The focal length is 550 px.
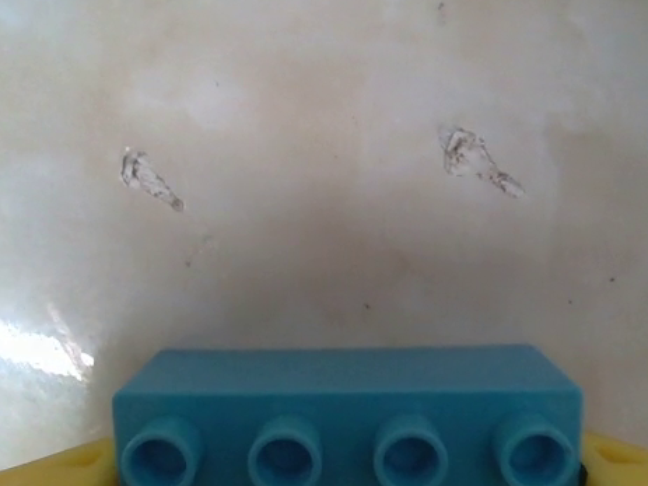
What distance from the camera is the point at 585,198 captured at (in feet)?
0.287

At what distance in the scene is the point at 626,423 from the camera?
0.092 metres

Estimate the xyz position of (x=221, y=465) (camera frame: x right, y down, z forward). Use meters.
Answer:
(-0.013, 0.029, 0.072)

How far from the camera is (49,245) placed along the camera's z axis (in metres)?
0.092

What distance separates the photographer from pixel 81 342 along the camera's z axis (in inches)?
3.67

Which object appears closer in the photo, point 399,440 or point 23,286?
point 399,440

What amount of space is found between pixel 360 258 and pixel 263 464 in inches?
1.39

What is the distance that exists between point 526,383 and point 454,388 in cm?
1.0

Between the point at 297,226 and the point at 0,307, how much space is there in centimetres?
5.2

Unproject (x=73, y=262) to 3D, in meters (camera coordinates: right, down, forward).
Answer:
(-0.041, 0.003, 0.092)

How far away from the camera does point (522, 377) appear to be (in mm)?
74

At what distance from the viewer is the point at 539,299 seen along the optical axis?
0.294 ft

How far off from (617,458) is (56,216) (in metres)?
0.094

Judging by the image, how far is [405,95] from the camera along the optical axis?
87 mm

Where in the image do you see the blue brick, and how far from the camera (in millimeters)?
(347,448), 71 millimeters

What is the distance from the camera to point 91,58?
0.088m

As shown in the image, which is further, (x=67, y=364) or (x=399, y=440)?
(x=67, y=364)
